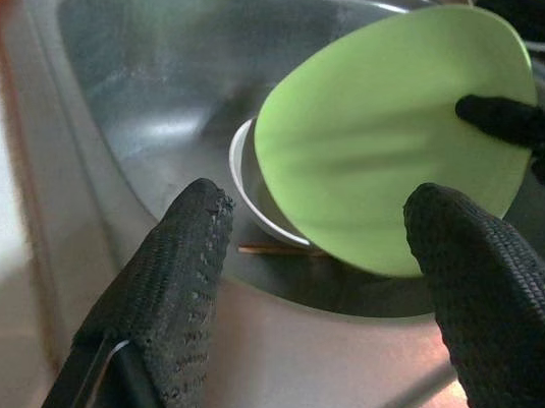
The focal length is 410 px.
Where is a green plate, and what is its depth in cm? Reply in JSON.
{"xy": [360, 127], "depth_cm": 36.0}
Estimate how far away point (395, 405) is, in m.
0.12
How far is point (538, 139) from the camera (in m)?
0.27
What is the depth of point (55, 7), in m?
0.24
